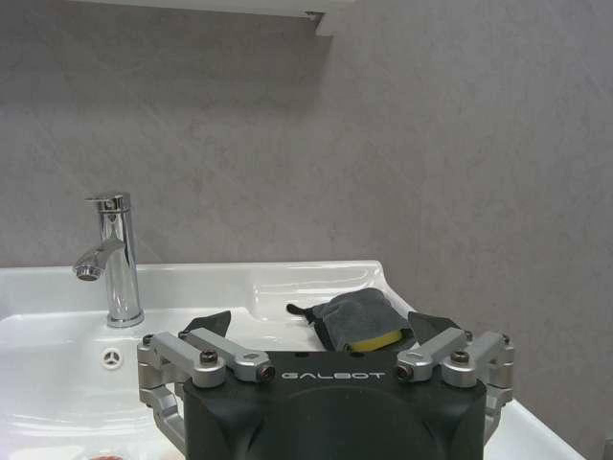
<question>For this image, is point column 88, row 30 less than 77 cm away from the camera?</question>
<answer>yep</answer>
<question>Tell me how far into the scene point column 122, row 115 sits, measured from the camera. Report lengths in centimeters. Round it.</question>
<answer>Point column 122, row 115 sits about 56 cm away.</answer>
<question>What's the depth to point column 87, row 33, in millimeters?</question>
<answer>532 mm.</answer>
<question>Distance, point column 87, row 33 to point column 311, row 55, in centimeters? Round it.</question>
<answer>I'd say 33 cm.</answer>
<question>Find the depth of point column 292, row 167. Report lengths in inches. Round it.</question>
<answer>That's 24 in.</answer>
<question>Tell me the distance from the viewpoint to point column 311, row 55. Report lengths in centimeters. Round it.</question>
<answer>Looks like 58 cm.</answer>
